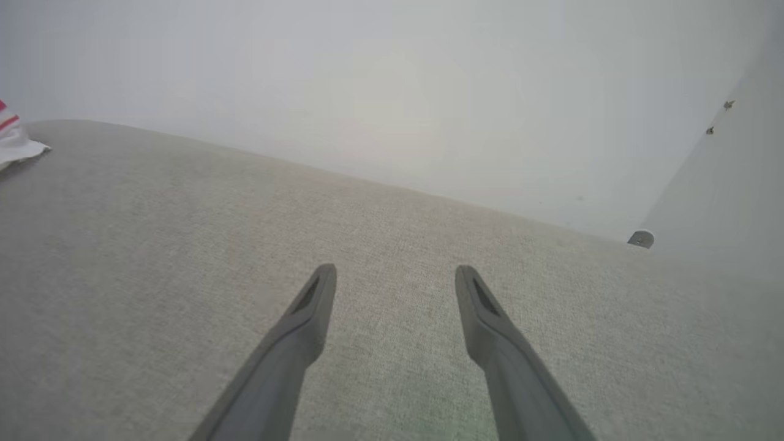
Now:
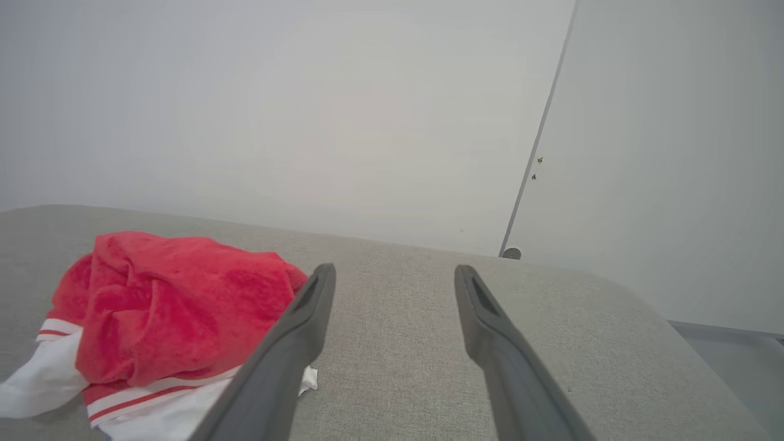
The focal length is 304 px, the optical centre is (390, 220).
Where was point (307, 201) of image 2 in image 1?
[370, 139]
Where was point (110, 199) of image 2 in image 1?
[151, 122]
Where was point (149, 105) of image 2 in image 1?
out of view
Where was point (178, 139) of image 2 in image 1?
[216, 46]
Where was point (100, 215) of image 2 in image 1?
[117, 137]
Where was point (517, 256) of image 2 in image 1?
[647, 242]
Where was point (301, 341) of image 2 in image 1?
on the gripper
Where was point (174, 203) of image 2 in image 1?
[216, 131]
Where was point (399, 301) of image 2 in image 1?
[524, 330]
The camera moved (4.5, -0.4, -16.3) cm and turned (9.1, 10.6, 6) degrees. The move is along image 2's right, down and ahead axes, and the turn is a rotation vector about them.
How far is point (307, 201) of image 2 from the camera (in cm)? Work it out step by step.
Match in image 1: (370, 139)
Lens distortion: small
With the camera's turn undone = (370, 139) rotated by (-9.1, -10.6, -6) degrees = (308, 193)
Disparity in y = 193 - 201 = -8 px, too small to triangulate
Depth ≈ 66.6 cm
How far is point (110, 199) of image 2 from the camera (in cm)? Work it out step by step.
Match in image 1: (151, 122)
Lens distortion: too large to triangulate
Depth ≈ 68.7 cm
